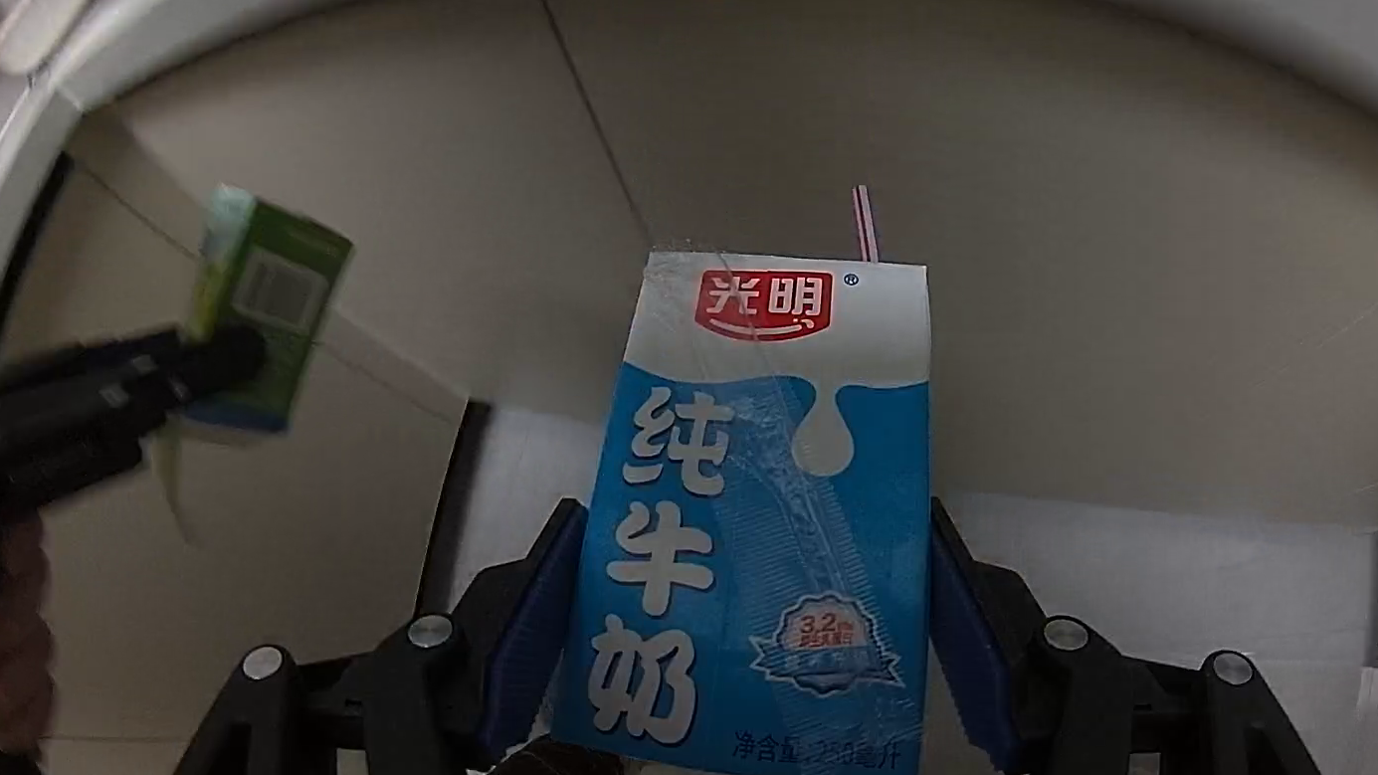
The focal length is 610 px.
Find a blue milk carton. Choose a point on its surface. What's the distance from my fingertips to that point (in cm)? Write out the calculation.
Where the fingertips would meet: at (759, 528), depth: about 12.9 cm
Blue milk carton: at (760, 508), depth: about 10.2 cm
Forward = object depth - fingertip depth = 10.2 - 12.9 = -2.7 cm
Right of the fingertips: about 0.0 cm
Down from the fingertips: about -1.1 cm
Straight-line distance = sqrt(forward^2 + right^2 + down^2) = sqrt((-2.7)^2 + 0.0^2 + (-1.1)^2) = 2.9 cm
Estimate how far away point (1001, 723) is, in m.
0.06
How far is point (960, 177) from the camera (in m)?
0.21
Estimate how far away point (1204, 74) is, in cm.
12.6
